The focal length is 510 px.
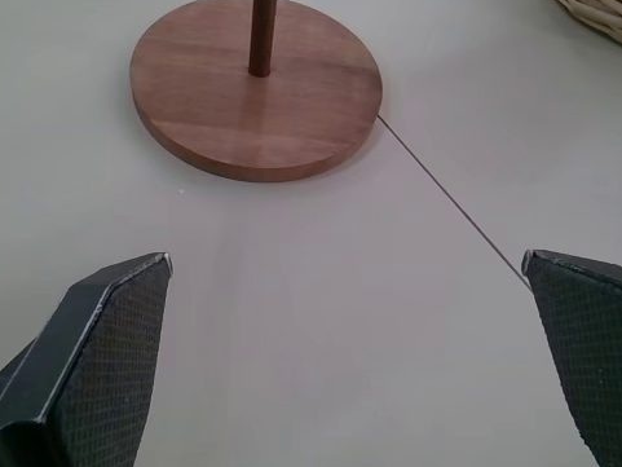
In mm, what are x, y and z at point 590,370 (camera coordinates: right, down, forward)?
(44, 22, 83)

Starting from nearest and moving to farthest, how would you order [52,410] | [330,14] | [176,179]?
[52,410] < [176,179] < [330,14]

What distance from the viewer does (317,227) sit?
24.9 cm

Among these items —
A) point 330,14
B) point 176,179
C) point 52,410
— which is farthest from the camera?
point 330,14

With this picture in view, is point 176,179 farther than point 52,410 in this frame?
Yes

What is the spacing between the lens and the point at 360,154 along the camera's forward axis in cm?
28.2

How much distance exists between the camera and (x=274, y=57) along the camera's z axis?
0.979 ft

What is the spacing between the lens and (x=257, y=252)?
233mm

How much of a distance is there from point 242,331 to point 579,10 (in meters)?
0.352

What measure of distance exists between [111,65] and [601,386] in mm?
283

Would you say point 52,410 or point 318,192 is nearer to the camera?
point 52,410

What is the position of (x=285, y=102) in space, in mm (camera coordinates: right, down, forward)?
(-14, -71, 281)

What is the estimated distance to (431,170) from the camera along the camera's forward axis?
0.287m

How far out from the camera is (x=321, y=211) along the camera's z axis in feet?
0.835

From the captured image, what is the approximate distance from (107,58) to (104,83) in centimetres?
2.1

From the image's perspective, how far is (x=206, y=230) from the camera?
0.769 ft

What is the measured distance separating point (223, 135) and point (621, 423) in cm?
21.9

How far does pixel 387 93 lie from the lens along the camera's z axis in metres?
0.315

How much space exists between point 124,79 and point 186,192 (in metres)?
0.087

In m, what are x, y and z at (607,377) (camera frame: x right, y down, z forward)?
(0.044, 0.022, 0.079)

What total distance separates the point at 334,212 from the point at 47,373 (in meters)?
0.204

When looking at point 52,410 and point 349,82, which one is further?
point 349,82

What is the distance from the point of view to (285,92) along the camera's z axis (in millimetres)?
285
